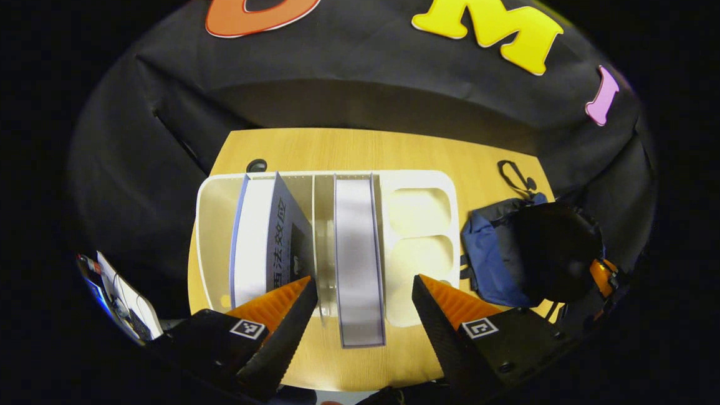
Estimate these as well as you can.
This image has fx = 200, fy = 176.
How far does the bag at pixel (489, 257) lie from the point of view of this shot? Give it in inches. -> 14.2 in.
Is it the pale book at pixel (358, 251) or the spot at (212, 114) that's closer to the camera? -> The pale book at pixel (358, 251).
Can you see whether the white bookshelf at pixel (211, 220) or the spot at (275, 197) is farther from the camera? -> The white bookshelf at pixel (211, 220).
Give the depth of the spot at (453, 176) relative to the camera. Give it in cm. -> 47.1 cm.
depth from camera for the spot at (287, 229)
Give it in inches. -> 7.3 in.
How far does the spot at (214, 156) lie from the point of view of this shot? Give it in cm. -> 58.6 cm.
